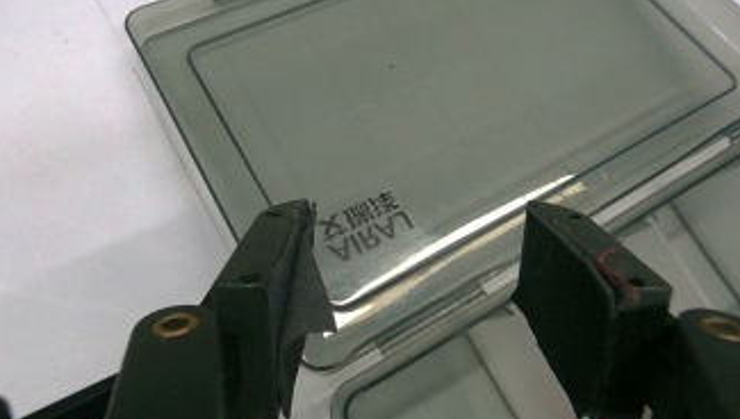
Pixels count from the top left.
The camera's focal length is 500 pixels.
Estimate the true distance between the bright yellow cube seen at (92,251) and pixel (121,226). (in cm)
No bright yellow cube in view.

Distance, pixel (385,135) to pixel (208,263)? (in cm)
7.5

